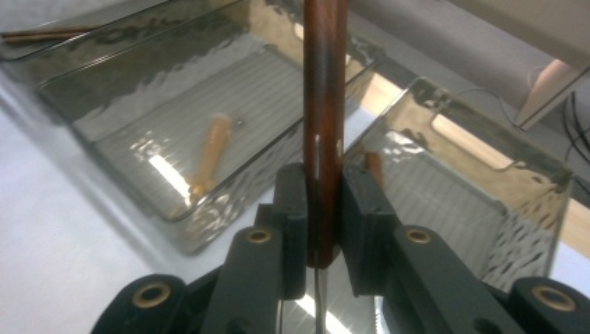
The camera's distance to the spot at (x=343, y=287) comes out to 24.4cm.
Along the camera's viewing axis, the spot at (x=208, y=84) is 34.3cm out.
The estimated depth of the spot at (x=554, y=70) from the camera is 152.8cm.
